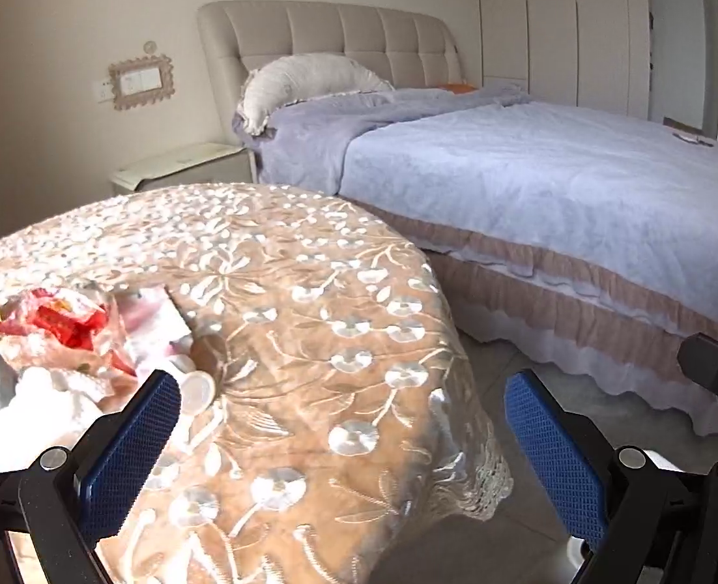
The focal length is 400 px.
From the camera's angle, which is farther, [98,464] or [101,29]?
[101,29]

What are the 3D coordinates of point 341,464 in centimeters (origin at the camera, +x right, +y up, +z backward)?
(-0.8, -8.3, -18.1)

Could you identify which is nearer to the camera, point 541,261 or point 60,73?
point 541,261

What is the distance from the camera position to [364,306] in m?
0.297

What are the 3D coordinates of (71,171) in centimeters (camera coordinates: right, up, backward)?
(-107.7, 43.9, -117.2)

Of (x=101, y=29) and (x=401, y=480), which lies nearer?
(x=401, y=480)

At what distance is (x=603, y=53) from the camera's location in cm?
226.3

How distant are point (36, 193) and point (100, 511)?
5.185 ft

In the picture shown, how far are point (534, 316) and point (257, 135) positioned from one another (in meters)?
1.100

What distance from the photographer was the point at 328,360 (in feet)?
0.819

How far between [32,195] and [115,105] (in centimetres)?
47.4

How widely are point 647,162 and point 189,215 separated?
1.104m

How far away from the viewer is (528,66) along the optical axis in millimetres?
2749

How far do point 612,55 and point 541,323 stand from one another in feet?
8.992

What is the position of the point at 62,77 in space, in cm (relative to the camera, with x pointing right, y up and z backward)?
(-107.5, 76.6, -100.5)

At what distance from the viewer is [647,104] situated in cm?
221.4

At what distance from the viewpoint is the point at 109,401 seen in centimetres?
21.3

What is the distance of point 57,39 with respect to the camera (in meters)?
0.919

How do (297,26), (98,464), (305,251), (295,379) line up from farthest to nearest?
(297,26) > (305,251) > (295,379) > (98,464)

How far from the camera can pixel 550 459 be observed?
0.082 meters

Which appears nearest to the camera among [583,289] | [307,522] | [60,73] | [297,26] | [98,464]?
[98,464]

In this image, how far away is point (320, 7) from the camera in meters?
1.622

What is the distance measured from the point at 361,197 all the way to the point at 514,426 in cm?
107.4
